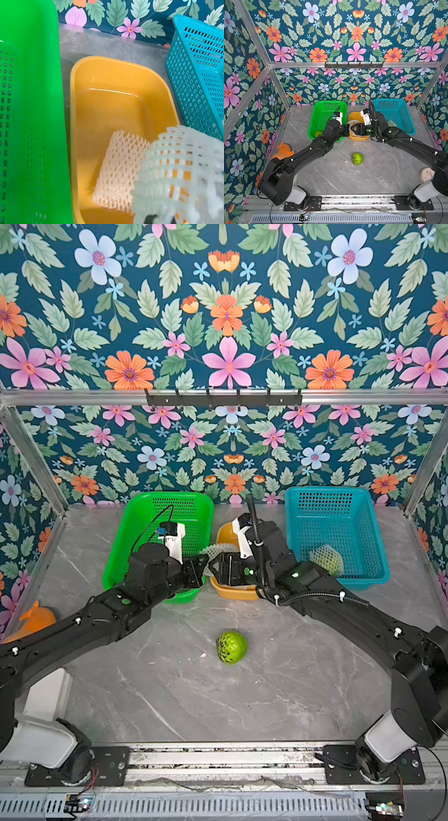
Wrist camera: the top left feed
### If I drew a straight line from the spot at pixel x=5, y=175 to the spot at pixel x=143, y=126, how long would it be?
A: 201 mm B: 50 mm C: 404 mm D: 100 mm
A

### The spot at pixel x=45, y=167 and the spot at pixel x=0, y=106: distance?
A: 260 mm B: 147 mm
B

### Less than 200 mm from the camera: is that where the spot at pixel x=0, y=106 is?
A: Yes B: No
B

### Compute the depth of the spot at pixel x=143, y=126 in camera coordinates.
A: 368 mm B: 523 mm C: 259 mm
A

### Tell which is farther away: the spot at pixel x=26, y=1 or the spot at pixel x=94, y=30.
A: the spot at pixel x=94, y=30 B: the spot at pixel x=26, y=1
A

